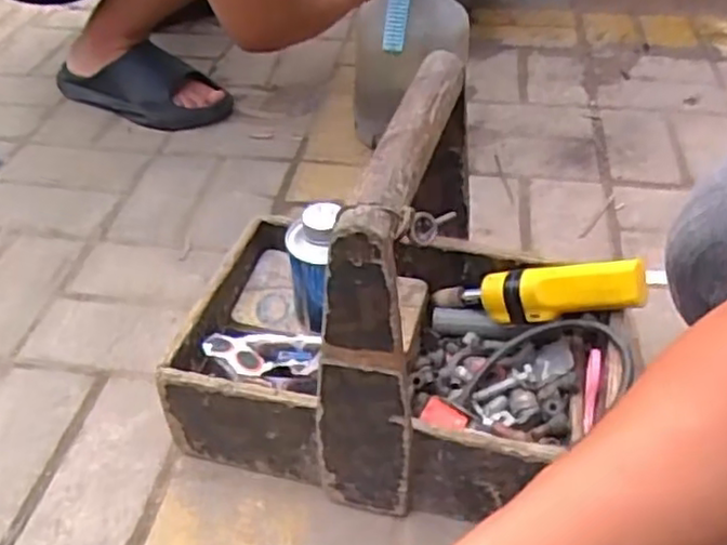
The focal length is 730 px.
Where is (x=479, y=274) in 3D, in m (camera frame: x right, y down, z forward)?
(0.109, 0.002, 0.691)

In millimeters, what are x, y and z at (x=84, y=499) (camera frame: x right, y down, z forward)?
(-227, 185, 593)

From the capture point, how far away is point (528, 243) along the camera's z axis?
0.865 m

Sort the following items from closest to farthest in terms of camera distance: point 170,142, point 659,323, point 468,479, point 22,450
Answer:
point 468,479 < point 22,450 < point 659,323 < point 170,142

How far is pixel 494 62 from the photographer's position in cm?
117.7

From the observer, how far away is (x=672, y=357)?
347 millimetres

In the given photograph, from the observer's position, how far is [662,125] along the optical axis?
1.033 metres

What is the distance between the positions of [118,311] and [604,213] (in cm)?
57.3

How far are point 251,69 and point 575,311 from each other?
0.724 meters

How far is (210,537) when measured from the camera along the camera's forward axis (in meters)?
0.568

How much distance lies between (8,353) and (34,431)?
0.118 meters

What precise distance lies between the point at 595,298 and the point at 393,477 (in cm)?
22.2

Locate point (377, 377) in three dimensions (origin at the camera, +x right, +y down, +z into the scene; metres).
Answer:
(0.009, 0.070, 0.485)

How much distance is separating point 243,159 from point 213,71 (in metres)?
0.292

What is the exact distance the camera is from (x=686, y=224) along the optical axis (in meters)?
0.435

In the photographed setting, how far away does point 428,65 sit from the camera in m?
0.554

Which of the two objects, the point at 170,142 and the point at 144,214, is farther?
the point at 170,142

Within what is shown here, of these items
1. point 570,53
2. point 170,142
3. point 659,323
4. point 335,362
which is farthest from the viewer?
point 570,53

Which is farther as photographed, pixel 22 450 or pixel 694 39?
pixel 694 39

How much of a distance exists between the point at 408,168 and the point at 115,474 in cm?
36.7

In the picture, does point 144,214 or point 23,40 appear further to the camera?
point 23,40

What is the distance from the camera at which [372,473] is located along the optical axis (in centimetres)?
54.8

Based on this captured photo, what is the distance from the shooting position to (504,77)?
1138mm
